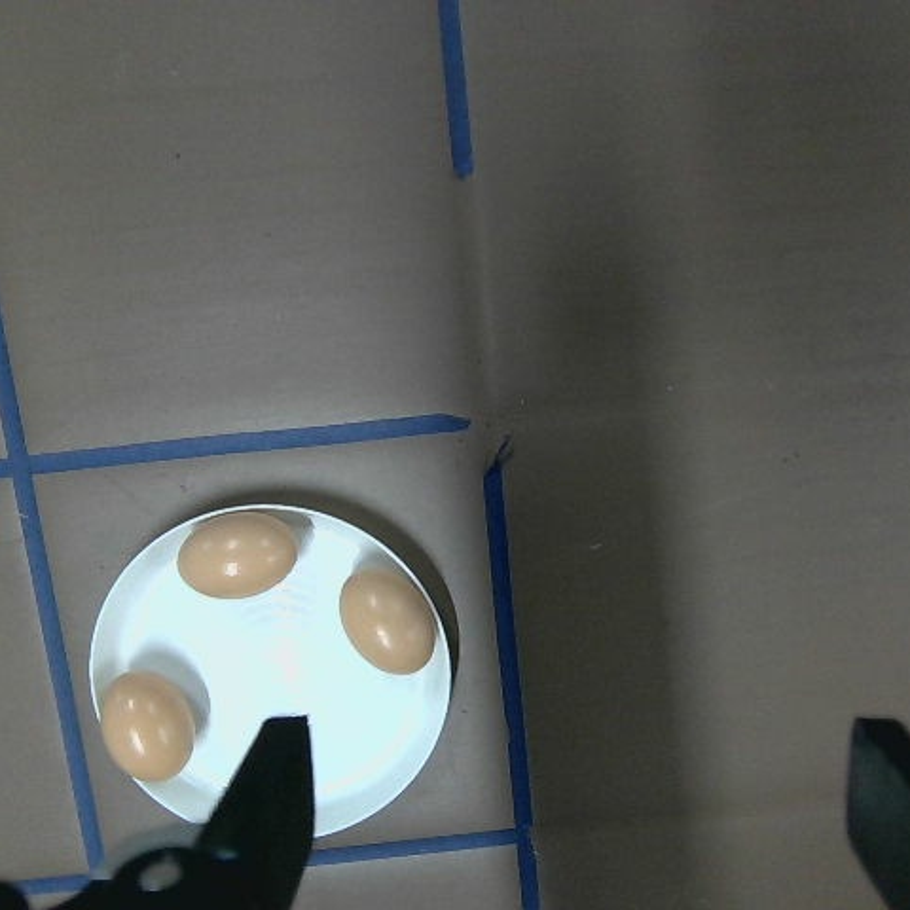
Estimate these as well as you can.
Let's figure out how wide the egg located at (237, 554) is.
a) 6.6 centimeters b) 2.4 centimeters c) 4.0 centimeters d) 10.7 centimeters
c
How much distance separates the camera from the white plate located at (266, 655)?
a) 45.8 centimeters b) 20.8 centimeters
a
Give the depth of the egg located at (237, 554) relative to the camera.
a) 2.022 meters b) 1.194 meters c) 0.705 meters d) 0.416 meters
d
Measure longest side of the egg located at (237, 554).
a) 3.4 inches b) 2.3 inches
b
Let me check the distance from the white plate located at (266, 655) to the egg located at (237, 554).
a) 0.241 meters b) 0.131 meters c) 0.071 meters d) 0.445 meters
c
